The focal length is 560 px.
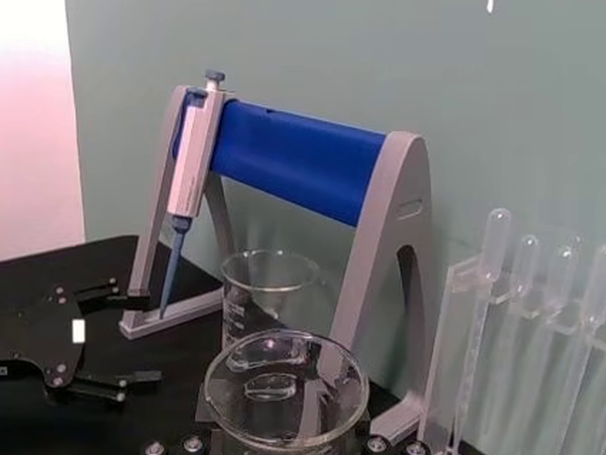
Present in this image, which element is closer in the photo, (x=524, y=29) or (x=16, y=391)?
(x=524, y=29)

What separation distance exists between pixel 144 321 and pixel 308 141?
0.309 m

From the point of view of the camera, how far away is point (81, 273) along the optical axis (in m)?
0.755

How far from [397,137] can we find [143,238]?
325 millimetres

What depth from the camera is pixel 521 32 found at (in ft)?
1.327

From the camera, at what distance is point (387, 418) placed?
0.506m

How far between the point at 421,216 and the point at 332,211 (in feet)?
0.210

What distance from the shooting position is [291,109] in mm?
598

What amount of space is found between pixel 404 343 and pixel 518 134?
0.225 meters

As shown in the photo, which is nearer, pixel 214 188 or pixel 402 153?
pixel 402 153

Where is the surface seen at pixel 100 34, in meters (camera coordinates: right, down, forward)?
(-0.338, -0.322, 0.907)

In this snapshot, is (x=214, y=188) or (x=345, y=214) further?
(x=214, y=188)

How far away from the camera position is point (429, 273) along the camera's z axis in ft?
1.484

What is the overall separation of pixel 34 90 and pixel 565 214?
0.932m

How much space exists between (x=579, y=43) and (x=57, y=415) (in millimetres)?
503

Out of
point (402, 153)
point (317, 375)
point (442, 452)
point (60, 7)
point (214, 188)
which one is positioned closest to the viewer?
point (317, 375)

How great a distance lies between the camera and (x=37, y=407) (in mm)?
492

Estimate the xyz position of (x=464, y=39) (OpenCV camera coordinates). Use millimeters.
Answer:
(122, -144, 437)

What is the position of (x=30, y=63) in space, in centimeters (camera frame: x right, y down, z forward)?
(-49.5, -29.9, 97.7)

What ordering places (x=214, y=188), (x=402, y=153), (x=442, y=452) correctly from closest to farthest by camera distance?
1. (x=402, y=153)
2. (x=442, y=452)
3. (x=214, y=188)

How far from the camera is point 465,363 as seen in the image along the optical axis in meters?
0.428

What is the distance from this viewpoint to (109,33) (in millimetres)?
884

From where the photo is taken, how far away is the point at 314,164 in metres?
0.442
